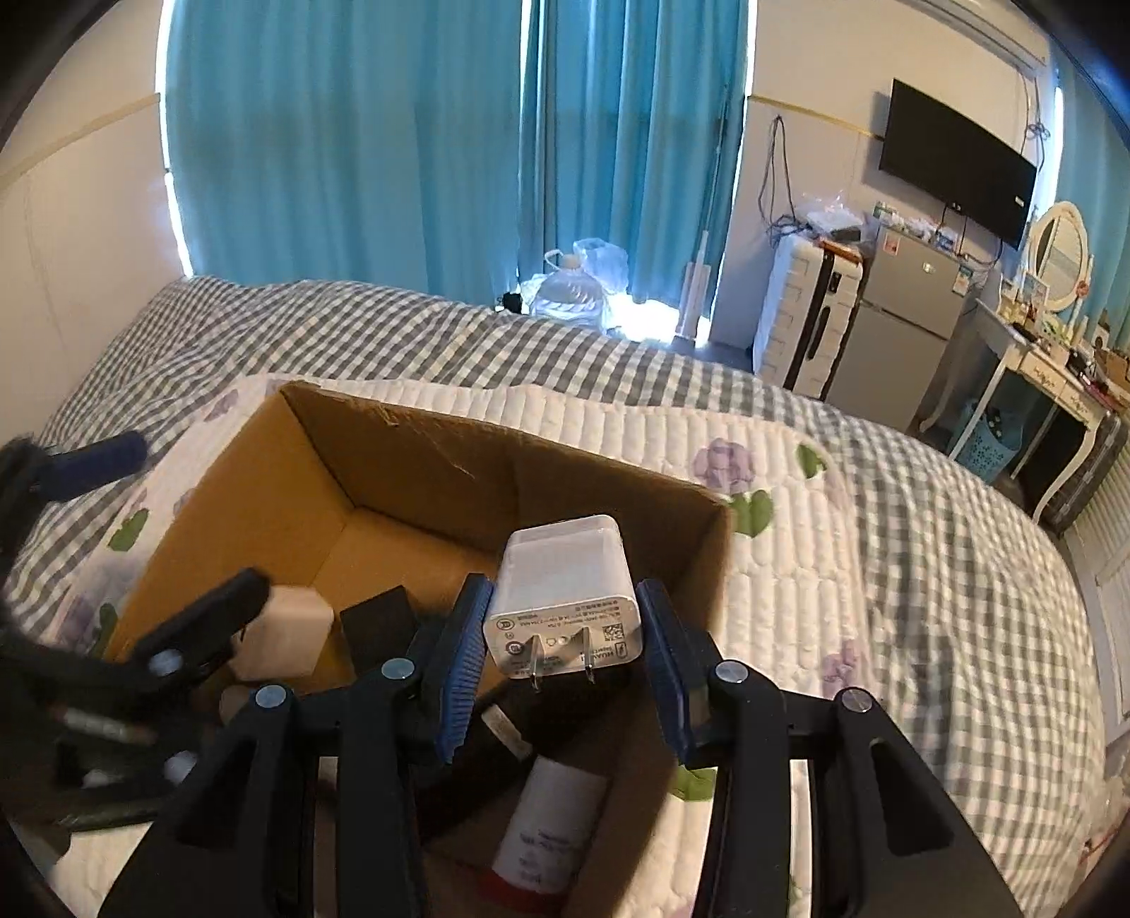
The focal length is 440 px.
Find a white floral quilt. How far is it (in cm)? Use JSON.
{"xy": [777, 565], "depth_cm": 23.5}
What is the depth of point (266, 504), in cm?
19.0
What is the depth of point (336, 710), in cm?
6.6
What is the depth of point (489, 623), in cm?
10.1
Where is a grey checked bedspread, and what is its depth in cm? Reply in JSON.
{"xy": [424, 332], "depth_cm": 39.6}
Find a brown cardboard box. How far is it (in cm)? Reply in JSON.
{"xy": [424, 452], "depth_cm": 18.7}
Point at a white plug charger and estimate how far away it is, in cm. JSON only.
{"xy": [566, 587], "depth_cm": 10.7}
